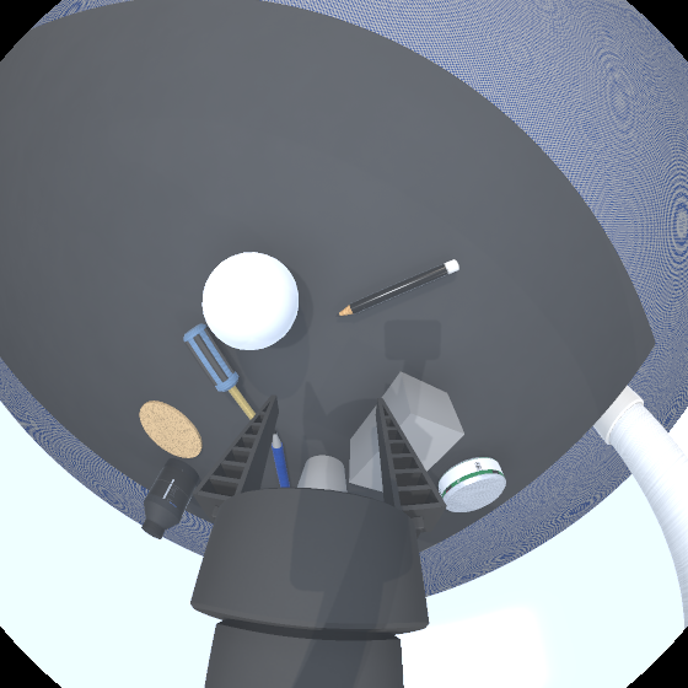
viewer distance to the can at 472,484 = 264 mm
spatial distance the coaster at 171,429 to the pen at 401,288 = 309 mm
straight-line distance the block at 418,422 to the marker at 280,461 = 172 mm
